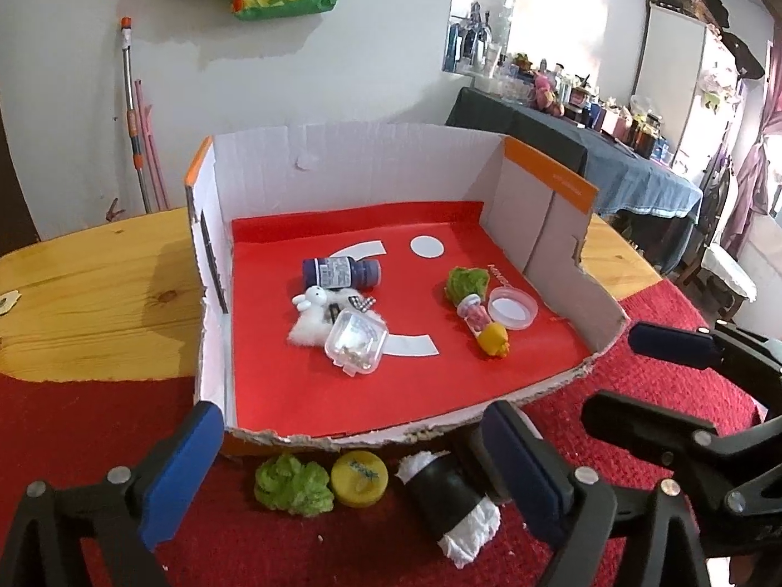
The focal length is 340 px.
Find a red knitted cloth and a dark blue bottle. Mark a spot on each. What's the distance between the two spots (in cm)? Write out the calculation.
Red knitted cloth: pixel (295, 581), depth ≈ 12.4 cm
Dark blue bottle: pixel (339, 272), depth ≈ 24.6 cm
Offset in the image plane ≈ 15.8 cm
Depth offset = 24.6 - 12.4 = 12.2 cm
Total distance = √(offset in the image plane² + depth offset²) = √(15.8² + 12.2²) = 20.0 cm
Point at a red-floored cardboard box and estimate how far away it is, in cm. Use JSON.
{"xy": [557, 185], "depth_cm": 23.2}
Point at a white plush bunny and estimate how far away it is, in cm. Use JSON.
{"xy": [311, 313], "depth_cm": 22.7}
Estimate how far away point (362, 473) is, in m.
0.157
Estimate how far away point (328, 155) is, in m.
0.271
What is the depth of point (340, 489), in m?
0.150
